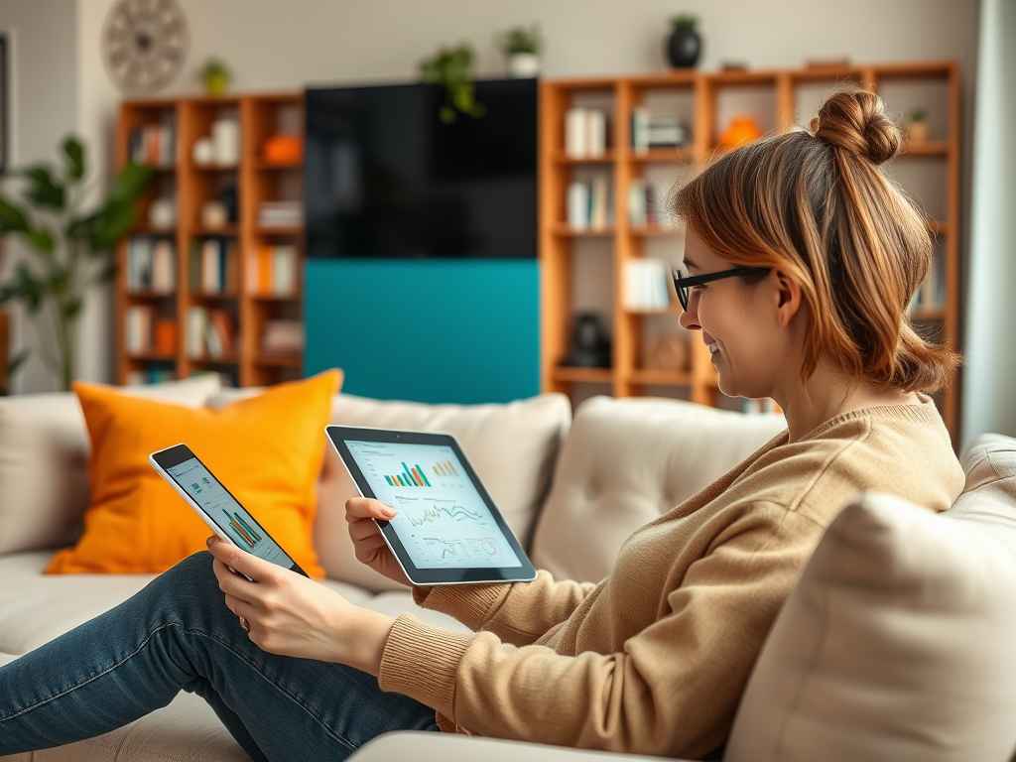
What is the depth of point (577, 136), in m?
4.816
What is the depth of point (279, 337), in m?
5.379
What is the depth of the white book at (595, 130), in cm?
482.4
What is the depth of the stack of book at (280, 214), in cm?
534.8
